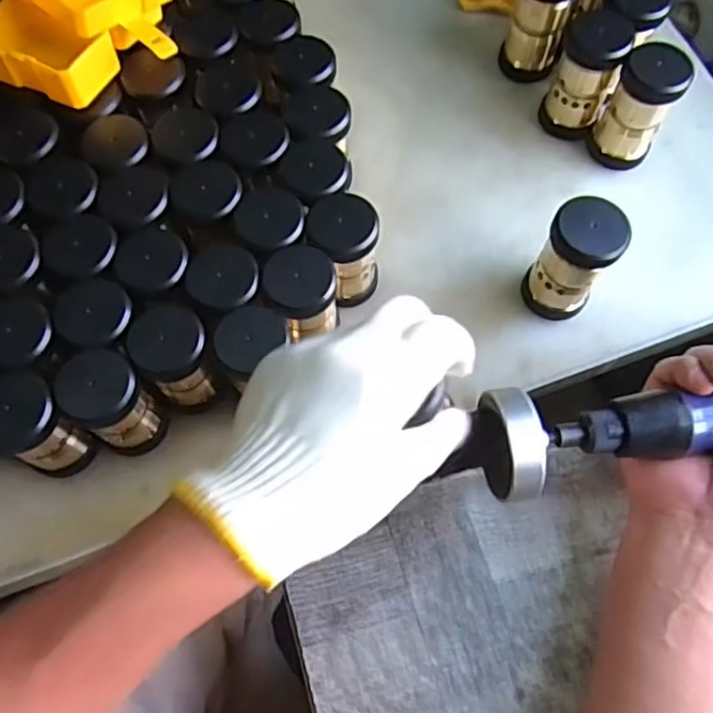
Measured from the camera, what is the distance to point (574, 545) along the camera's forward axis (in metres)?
0.389

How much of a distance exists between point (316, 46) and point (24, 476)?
352 millimetres

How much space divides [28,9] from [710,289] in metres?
0.520

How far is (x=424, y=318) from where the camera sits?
1.048ft

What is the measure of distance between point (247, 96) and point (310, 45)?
2.35 inches

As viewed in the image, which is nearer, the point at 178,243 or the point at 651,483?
the point at 651,483

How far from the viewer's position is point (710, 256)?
0.482 metres

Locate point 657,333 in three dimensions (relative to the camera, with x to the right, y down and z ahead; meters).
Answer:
(0.214, -0.016, 0.452)

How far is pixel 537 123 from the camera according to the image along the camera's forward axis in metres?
0.522

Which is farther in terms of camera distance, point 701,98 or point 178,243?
point 701,98

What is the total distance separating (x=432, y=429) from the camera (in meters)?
0.325

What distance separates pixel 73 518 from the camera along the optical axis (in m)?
0.414

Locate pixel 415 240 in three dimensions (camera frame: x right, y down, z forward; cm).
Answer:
(4.4, -8.6, 47.7)

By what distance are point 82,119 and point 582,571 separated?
43.7 cm

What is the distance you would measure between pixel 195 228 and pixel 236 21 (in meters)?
0.174

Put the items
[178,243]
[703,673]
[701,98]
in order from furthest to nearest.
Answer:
[701,98], [178,243], [703,673]

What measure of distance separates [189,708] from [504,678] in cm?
23.7

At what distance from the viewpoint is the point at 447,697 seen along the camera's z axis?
358 millimetres

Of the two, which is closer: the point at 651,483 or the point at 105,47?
the point at 651,483

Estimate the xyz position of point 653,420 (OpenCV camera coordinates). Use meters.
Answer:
(0.160, 0.035, 0.340)

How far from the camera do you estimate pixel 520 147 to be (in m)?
0.510

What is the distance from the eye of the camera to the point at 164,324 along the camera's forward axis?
14.66 inches

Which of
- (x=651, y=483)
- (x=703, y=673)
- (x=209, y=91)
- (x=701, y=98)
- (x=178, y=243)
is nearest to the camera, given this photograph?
(x=703, y=673)
